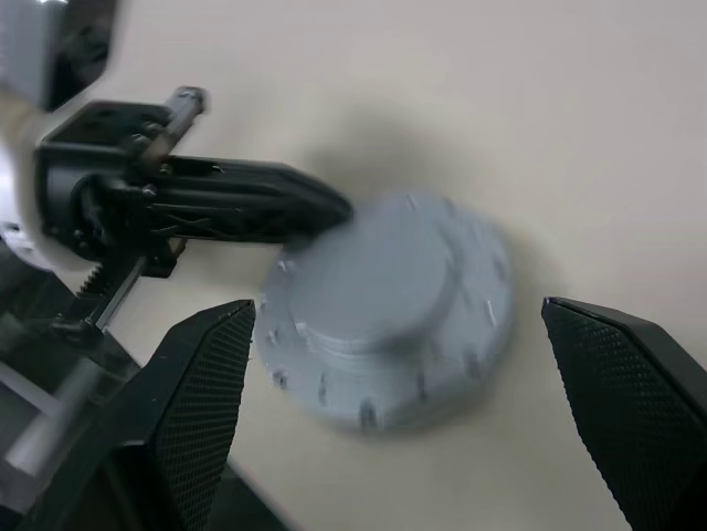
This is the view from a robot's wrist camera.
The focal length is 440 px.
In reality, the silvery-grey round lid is nine centimetres wide.
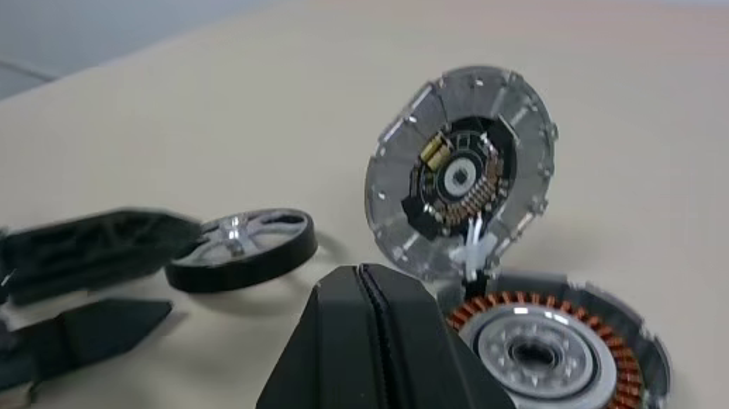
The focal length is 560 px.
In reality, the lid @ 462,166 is nine centimetres wide.
